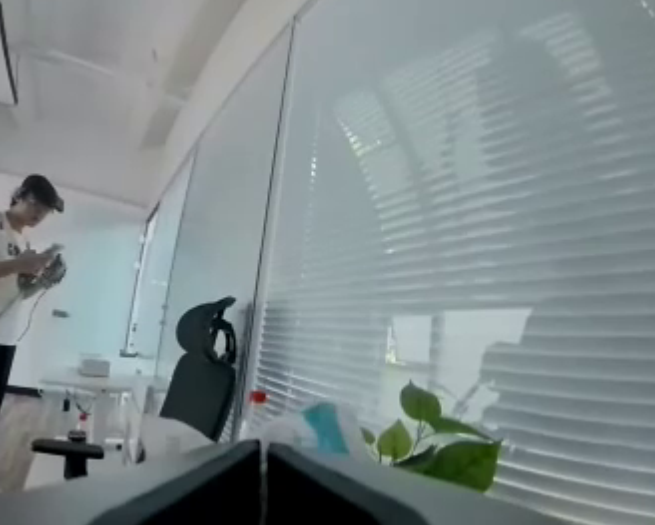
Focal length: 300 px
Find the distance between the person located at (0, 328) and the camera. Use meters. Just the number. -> 0.84
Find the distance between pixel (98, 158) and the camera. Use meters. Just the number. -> 3.12
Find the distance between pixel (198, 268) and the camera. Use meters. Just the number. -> 1.30
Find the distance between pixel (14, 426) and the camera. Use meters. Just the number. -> 1.45
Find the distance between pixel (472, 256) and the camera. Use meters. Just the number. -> 0.43
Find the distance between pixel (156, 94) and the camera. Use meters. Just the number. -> 2.62
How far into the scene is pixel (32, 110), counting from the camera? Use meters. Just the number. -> 2.46
